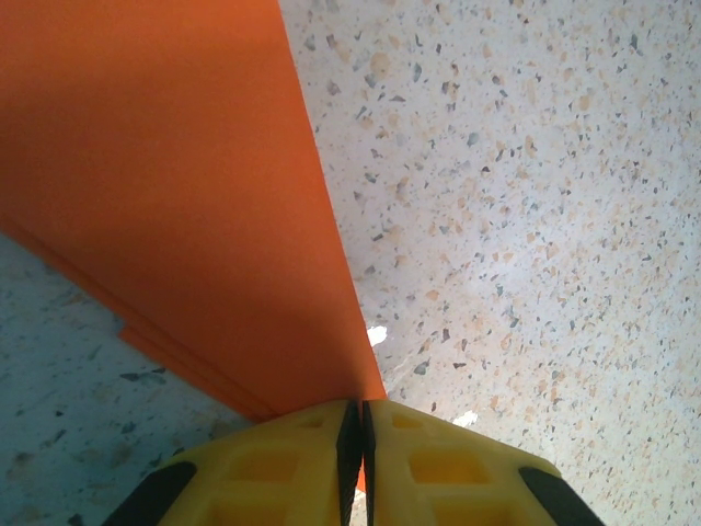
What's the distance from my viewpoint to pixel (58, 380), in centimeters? 6.5 cm
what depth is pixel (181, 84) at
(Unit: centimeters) 6.6 cm
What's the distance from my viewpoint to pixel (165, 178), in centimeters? 6.7 cm
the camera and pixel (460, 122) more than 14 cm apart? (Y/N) N
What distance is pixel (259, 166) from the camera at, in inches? 2.9 in
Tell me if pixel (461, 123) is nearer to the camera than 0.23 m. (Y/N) Y
